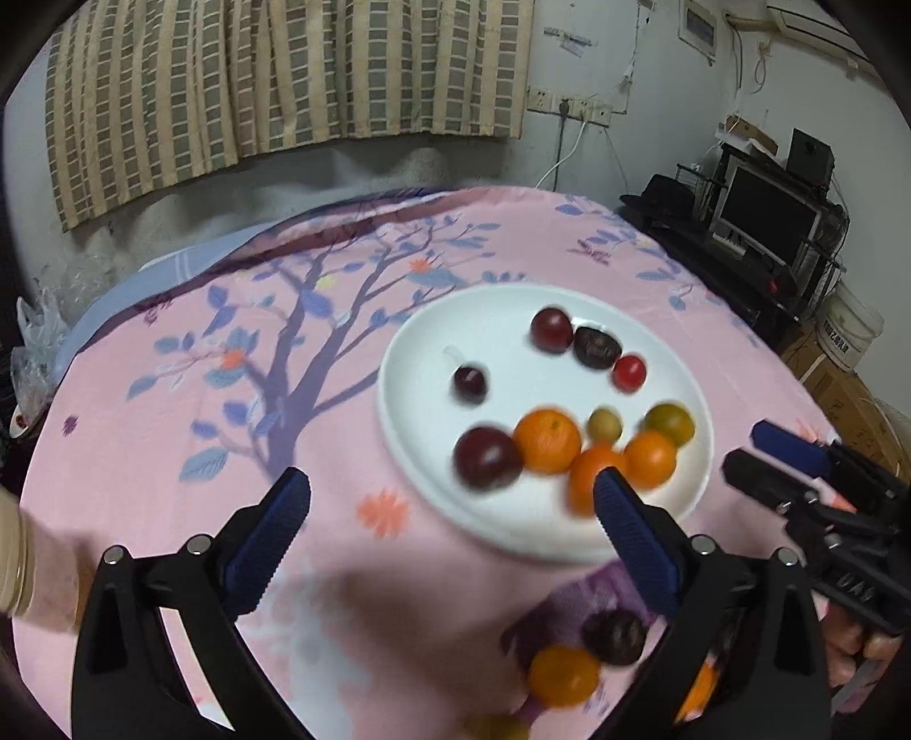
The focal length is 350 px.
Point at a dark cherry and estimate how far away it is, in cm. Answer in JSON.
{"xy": [470, 384], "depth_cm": 24.5}
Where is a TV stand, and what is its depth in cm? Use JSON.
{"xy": [704, 254], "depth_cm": 85.6}
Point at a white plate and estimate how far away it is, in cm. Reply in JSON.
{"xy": [501, 341], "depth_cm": 30.7}
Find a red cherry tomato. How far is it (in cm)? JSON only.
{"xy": [630, 373], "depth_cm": 26.5}
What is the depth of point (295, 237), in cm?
40.5
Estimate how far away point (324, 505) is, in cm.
19.7
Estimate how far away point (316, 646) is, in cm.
13.6
